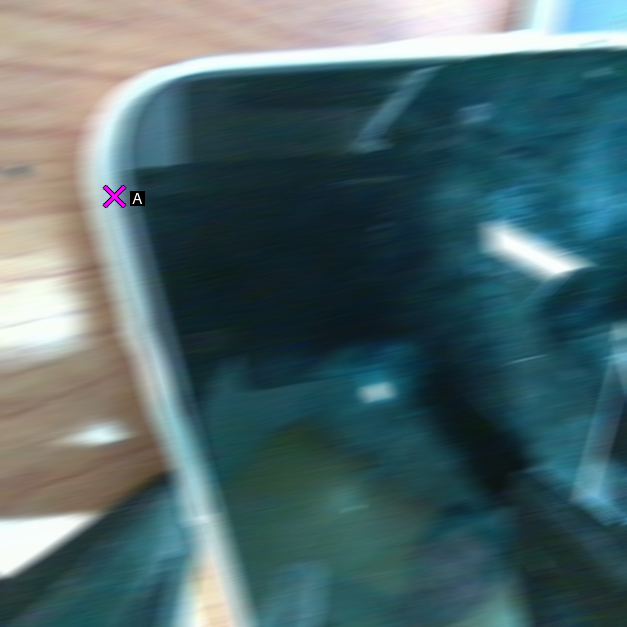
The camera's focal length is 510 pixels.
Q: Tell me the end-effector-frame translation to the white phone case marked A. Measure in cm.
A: Left 3.1 cm, then up 5.8 cm, then back 0.7 cm.
